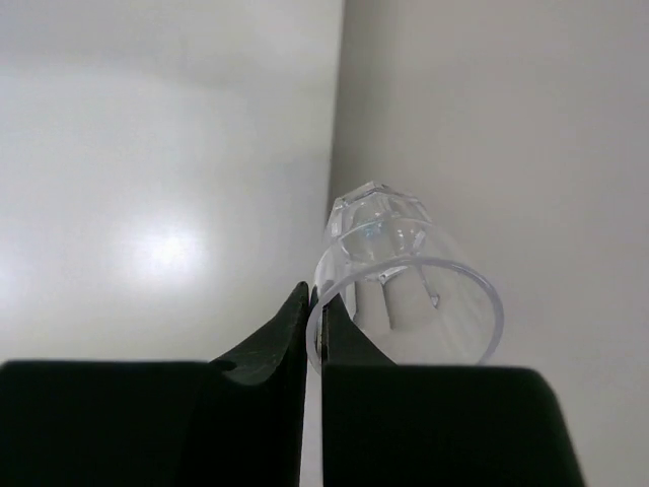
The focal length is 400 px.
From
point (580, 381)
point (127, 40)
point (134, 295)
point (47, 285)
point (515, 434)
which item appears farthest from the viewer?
point (580, 381)

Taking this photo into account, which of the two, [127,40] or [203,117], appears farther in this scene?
[203,117]

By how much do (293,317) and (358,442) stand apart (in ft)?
0.256

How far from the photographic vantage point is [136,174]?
273mm

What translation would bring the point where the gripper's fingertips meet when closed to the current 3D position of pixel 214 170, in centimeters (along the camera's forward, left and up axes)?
(15.2, 8.4, 7.2)

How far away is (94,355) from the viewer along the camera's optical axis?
301 millimetres

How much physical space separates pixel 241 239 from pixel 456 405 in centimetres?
31.3

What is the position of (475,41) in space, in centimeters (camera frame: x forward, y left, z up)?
(33.3, -11.9, 16.8)

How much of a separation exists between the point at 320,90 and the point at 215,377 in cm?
31.7

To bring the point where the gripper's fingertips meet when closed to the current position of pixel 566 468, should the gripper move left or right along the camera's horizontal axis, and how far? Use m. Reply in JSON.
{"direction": "right", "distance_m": 0.023}

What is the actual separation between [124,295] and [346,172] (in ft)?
0.677

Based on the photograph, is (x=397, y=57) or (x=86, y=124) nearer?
(x=86, y=124)

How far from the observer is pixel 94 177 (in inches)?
10.25

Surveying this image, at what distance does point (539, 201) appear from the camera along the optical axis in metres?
0.438

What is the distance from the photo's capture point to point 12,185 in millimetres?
239

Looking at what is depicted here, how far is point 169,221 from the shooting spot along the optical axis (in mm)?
296

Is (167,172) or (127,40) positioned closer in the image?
(127,40)

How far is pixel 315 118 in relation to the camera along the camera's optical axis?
33.0 centimetres

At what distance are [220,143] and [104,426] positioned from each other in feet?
0.942

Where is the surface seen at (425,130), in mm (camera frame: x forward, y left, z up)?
(342, -79, 95)

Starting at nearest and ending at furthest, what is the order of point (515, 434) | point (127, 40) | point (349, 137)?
point (515, 434) → point (127, 40) → point (349, 137)

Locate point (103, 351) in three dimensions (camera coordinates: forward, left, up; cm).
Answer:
(30.4, 17.7, -8.5)

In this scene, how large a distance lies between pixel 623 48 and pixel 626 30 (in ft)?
0.054

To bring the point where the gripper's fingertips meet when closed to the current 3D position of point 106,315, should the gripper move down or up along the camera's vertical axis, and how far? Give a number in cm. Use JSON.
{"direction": "down", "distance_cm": 3.7}

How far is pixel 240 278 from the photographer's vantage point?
344 millimetres

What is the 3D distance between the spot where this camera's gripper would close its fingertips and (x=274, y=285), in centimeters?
22.2

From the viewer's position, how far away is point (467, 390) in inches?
1.28
